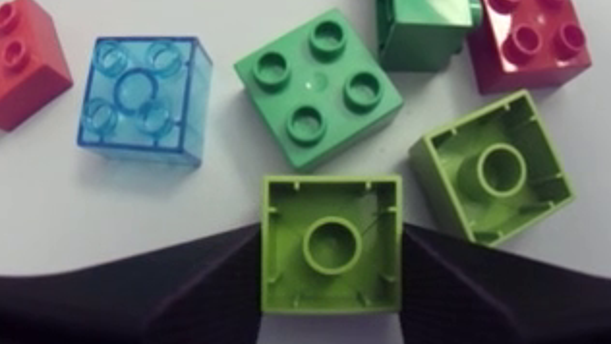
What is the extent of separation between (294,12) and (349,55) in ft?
0.108

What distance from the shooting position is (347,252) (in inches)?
4.12

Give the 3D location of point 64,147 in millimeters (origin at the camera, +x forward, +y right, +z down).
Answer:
(125, -77, -6)

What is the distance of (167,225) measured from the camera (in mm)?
121

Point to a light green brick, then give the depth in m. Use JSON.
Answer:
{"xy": [329, 230], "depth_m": 0.105}

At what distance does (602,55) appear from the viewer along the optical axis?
123mm

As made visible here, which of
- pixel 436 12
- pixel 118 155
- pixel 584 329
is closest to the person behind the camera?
pixel 584 329

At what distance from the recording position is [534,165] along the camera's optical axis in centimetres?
10.3

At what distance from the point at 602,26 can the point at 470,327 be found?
13.2cm

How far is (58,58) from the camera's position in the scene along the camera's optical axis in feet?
0.404

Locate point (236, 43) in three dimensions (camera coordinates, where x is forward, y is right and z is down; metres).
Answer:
(0.127, -0.021, -0.038)

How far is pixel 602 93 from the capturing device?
122 mm

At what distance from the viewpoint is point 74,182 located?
0.404ft

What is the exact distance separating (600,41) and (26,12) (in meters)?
0.194

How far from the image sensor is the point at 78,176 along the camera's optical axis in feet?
0.405

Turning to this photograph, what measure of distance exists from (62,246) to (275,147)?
7.4 cm

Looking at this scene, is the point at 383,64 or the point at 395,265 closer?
the point at 395,265

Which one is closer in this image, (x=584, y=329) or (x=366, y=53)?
(x=584, y=329)
